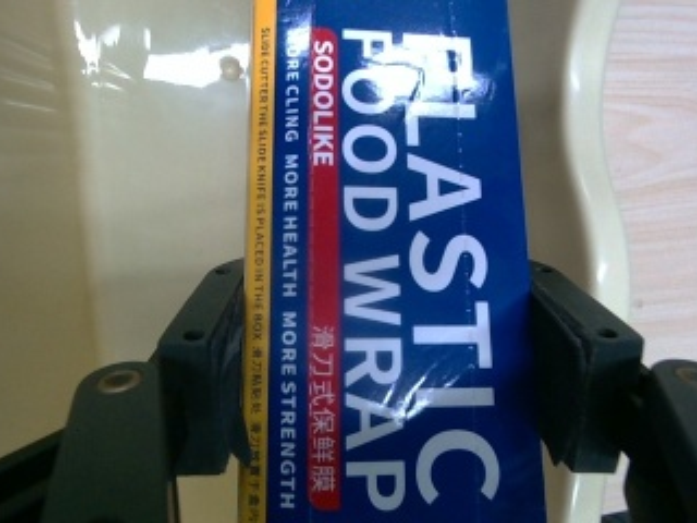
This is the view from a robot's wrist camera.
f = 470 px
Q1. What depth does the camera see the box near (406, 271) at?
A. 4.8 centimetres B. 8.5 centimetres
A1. B

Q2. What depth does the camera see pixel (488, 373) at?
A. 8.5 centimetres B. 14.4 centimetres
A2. A

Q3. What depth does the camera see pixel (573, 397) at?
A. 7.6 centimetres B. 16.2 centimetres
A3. A

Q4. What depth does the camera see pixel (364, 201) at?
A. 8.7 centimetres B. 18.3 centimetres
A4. A

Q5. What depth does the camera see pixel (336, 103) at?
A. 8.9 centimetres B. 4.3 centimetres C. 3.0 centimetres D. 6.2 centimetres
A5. A

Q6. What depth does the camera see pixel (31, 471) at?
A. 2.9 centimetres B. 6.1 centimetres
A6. B

